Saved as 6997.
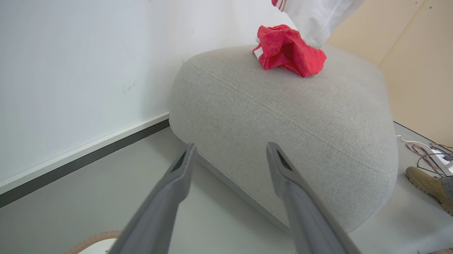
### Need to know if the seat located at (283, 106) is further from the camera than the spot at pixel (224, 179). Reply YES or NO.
NO

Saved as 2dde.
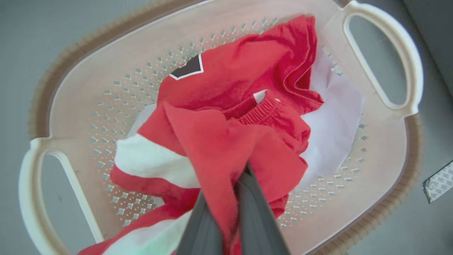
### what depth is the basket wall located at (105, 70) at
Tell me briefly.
Maybe 15.2 centimetres.

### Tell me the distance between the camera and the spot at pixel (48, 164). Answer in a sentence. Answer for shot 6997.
It's about 40.3 centimetres away.

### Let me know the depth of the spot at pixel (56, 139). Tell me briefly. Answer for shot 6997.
Close to 39.8 centimetres.

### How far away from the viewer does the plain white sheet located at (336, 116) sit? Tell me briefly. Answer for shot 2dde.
Close to 21.2 centimetres.

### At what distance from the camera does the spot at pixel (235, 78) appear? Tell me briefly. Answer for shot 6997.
38.3 centimetres.

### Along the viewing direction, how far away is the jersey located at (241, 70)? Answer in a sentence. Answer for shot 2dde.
I'd say 18.4 centimetres.

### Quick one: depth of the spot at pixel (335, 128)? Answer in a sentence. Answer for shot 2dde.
It's roughly 21.6 centimetres from the lens.

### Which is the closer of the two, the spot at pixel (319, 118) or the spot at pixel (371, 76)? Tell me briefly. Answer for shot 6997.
The spot at pixel (319, 118).

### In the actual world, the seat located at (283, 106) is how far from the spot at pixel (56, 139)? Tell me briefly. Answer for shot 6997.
Roughly 53.2 centimetres.

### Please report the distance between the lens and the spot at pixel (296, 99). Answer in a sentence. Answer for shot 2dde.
The camera is 21.0 centimetres from the spot at pixel (296, 99).

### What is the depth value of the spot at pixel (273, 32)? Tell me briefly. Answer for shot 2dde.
Around 19.3 centimetres.

